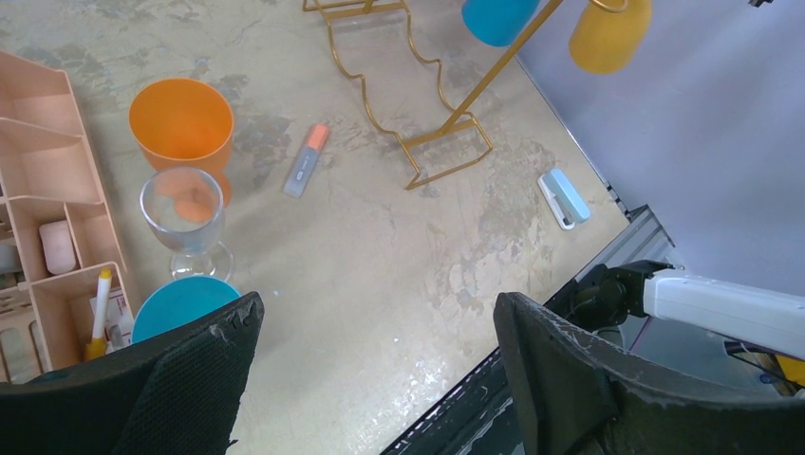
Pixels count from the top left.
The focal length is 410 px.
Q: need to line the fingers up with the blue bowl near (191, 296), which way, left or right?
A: left
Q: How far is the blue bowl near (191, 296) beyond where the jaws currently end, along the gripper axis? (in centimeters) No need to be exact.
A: 10 cm
